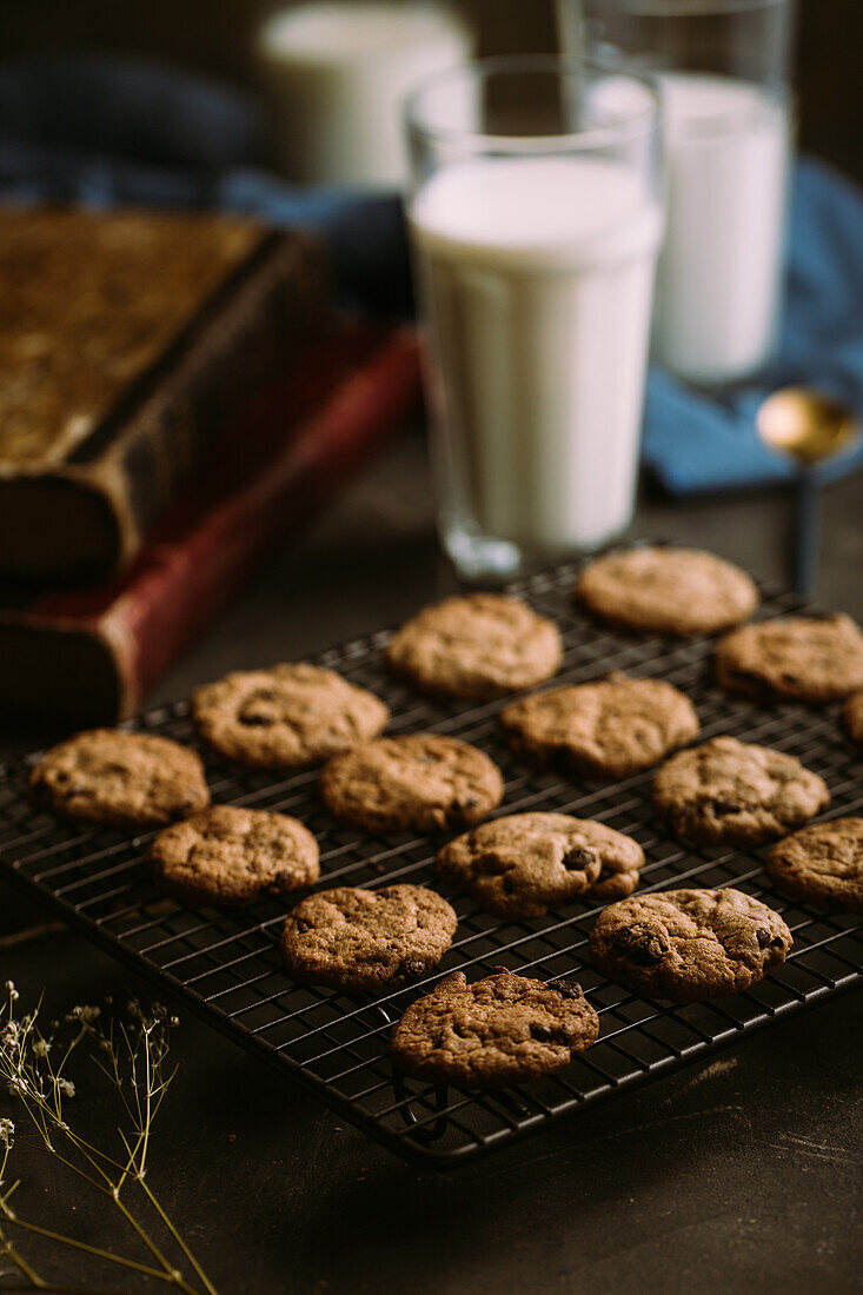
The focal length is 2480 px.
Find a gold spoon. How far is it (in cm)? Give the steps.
Location: (808, 447)
Edge pixels: (805, 387), (808, 595)
Size in the image = √((808 − 805)² + (595 − 387)²) = 208 px
Actual size ≈ 6.9 cm
Distance from the camera = focal length × actual size ÷ size in the image = 2480 × 6.9 ÷ 208 = 82.3 cm
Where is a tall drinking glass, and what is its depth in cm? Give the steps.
Location: (536, 299)
Edge pixels: (524, 568), (539, 59)
Size in the image = √((539 − 524)² + (568 − 59)²) = 509 px
Actual size ≈ 15.4 cm
Distance from the camera = focal length × actual size ÷ size in the image = 2480 × 15.4 ÷ 509 = 75.0 cm
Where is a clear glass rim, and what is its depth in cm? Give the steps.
Location: (536, 140)
Edge pixels: (403, 108), (659, 101)
Size in the image = √((659 − 403)² + (108 − 101)²) = 256 px
Actual size ≈ 7.5 cm
Distance from the camera = focal length × actual size ÷ size in the image = 2480 × 7.5 ÷ 256 = 72.7 cm
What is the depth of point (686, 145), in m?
0.83
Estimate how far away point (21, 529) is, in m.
0.73
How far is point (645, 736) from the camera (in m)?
0.66
